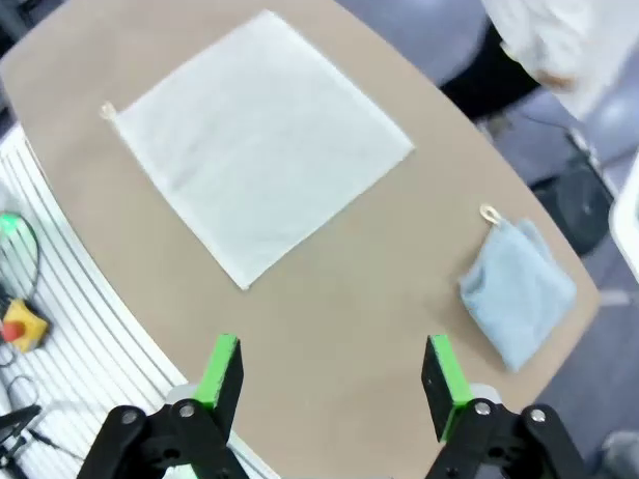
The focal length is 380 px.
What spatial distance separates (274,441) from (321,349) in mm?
148

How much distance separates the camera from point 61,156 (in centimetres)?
51.1

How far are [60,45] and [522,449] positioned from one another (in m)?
0.87

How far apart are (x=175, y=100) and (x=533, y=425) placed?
60.9cm

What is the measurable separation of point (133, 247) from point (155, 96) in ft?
0.81

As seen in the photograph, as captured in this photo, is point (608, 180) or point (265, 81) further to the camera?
point (608, 180)

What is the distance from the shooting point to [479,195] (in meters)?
0.56

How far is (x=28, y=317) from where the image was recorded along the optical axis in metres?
0.53

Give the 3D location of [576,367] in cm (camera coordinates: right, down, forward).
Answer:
(123.8, 60.6, 143.4)

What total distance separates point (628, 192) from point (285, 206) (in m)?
0.72

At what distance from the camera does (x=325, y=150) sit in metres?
0.55

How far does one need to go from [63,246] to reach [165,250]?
31.1 centimetres

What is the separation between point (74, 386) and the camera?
57.5 cm

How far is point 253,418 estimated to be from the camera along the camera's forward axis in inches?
18.58

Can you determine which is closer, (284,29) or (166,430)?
(166,430)

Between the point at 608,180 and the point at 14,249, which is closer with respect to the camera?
the point at 14,249

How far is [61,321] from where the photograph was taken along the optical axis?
59.5cm

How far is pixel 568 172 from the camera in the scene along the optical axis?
45.57 inches

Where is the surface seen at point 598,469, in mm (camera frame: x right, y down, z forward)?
(1486, 1206, 1309)

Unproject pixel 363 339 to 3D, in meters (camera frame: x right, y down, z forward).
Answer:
(0.061, 0.138, 0.504)

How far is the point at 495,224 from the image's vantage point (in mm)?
552

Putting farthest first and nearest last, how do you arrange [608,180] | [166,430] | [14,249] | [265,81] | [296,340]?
[608,180]
[14,249]
[265,81]
[296,340]
[166,430]

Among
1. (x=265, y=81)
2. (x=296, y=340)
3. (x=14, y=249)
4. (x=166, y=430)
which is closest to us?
(x=166, y=430)
